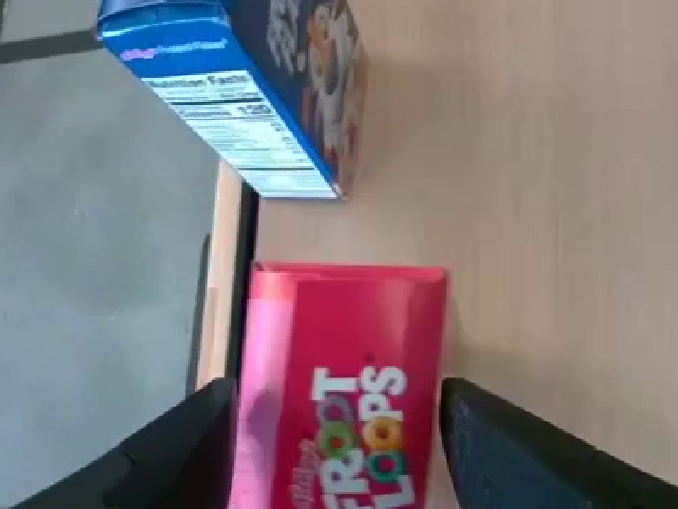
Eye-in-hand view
the blue box at pixel (243, 85) is the destination; in depth from the camera, the red cereal box at pixel (343, 433) goes farther
The correct sideways move for the gripper to line up with the blue box at pixel (243, 85) is to the left.
Sliding the blue box at pixel (243, 85) over to the red cereal box at pixel (343, 433) would move it in the image in this vertical direction: down.
